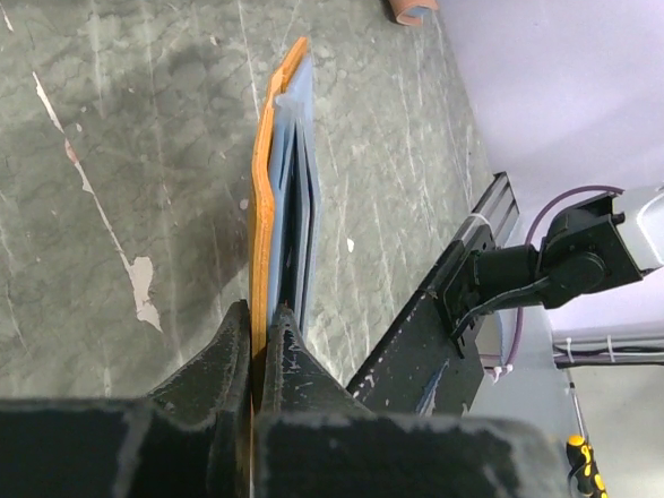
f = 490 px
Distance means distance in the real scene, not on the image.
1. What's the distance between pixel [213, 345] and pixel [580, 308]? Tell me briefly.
Roughly 81.4 centimetres.
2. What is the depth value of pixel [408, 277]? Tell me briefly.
Depth: 42.3 centimetres.
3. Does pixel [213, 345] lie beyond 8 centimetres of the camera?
yes
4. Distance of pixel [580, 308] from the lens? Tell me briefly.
Roughly 80.2 centimetres from the viewpoint.
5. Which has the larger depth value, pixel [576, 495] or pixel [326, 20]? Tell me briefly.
Farther: pixel [576, 495]
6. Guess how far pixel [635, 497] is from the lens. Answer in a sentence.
The depth is 108.4 centimetres.
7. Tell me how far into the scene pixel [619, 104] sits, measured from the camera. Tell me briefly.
Somewhere near 66.3 centimetres.
